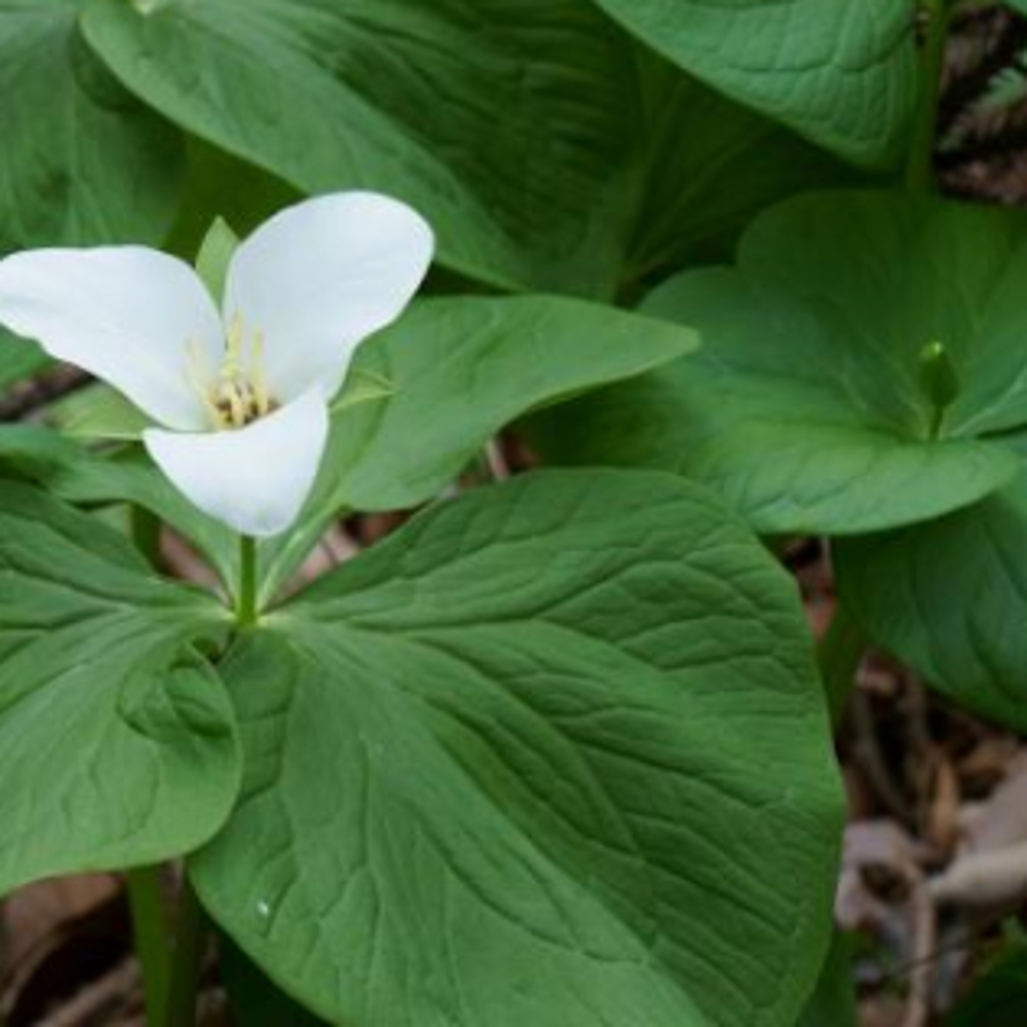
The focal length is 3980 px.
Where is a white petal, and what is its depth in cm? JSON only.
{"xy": [115, 321], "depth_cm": 51.6}
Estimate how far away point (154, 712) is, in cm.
51.5
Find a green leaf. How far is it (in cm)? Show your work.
Location: (445, 86)
Opposite edges: (99, 8), (758, 203)
Apparent size = √((758 - 99)² + (203 - 8)²) = 687 px
Actual size ≈ 10.5 cm
Depth = focal length × actual size / apparent size = 3980 × 10.5 / 687 = 60.8 cm
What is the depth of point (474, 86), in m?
0.605
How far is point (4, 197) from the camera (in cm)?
59.6
